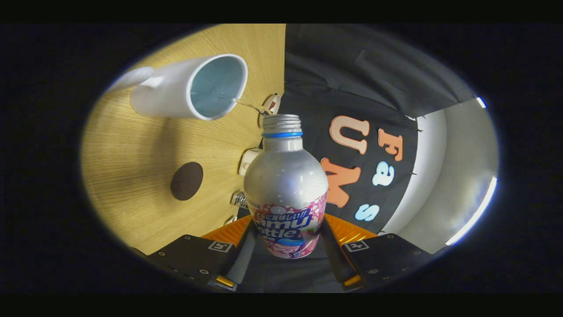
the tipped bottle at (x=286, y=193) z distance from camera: 8.5 centimeters
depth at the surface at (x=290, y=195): 8.5 centimeters
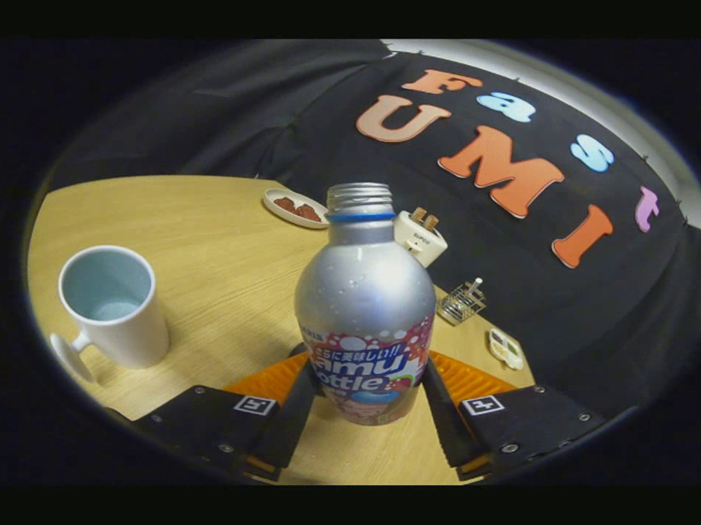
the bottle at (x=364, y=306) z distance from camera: 8.4 centimeters
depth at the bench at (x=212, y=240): 33.6 centimeters
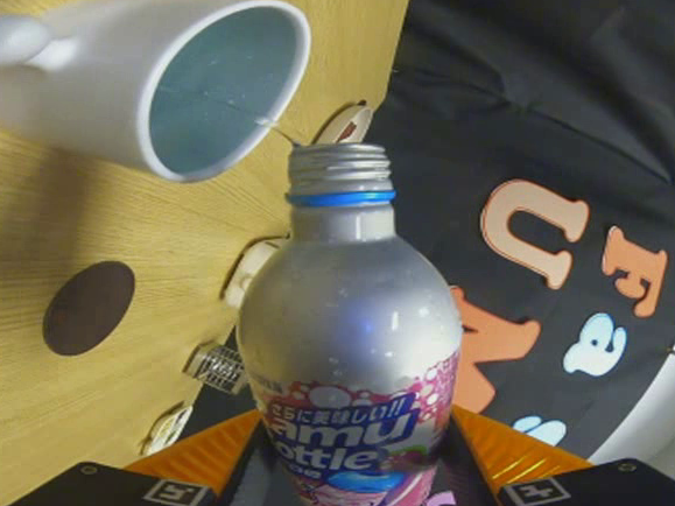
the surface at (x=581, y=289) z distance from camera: 79.8 centimeters
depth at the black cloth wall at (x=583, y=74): 60.7 centimeters
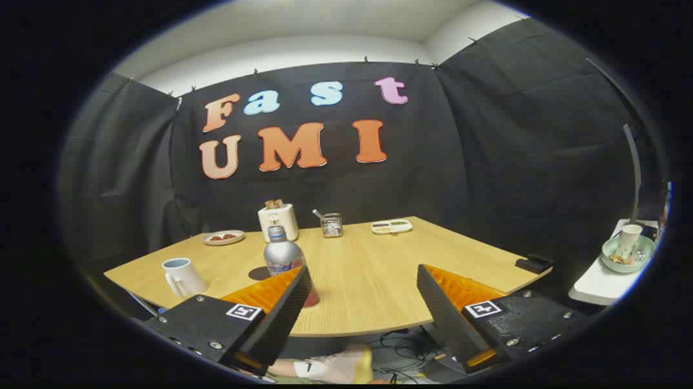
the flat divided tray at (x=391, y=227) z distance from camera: 78.8 centimeters
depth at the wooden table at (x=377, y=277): 42.6 centimeters
